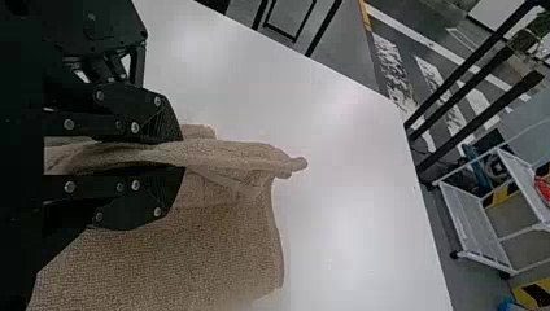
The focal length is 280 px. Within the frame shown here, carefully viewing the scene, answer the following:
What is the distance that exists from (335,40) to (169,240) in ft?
10.62

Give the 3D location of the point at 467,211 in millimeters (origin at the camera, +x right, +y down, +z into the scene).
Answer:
(1252, 383, 1855)

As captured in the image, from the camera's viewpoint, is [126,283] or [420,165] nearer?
[126,283]

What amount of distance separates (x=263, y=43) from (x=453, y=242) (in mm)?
1764

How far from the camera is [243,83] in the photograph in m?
0.47

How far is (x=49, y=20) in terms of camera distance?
0.20 metres

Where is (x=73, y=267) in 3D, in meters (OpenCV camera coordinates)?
(-0.159, 0.087, 0.215)

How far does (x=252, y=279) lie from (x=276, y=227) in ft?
0.20

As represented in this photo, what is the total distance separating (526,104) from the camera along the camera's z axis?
6.646 feet

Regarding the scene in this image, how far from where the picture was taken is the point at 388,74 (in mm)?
3127

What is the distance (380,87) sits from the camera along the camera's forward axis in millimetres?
2812

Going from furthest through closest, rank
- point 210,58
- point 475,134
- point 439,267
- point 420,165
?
point 475,134
point 420,165
point 210,58
point 439,267

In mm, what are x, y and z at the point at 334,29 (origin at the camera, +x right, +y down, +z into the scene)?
(651, -1489, 3332)

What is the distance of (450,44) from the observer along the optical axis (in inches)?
220.64

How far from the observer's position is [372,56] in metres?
3.29

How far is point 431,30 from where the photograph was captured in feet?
18.95

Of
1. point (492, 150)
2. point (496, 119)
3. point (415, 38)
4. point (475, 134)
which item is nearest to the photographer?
point (492, 150)

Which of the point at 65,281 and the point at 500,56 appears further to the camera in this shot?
the point at 500,56

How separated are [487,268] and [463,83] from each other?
339.1cm

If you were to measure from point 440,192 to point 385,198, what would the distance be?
6.183 feet

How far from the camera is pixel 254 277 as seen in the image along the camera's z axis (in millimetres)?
271

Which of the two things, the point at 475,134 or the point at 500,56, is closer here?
the point at 500,56

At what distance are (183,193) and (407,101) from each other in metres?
2.99
